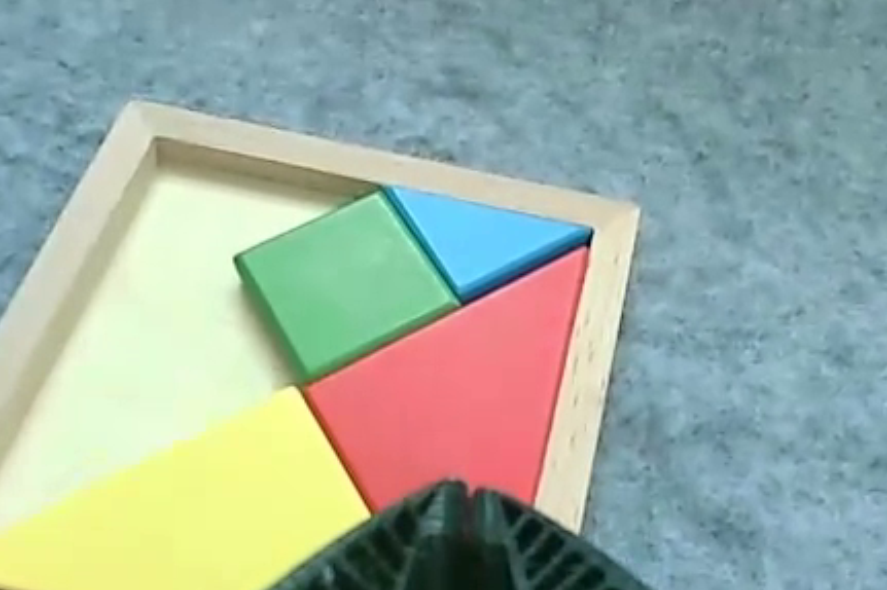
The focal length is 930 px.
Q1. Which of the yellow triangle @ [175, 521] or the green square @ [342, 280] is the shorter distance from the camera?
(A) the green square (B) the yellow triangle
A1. B

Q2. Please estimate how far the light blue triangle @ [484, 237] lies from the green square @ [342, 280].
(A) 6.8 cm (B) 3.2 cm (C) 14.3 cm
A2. B

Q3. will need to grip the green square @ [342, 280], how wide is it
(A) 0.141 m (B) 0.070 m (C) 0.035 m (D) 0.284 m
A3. C

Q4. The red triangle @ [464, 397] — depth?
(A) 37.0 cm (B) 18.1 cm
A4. B

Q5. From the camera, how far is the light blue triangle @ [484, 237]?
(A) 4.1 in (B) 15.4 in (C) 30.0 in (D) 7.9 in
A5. D

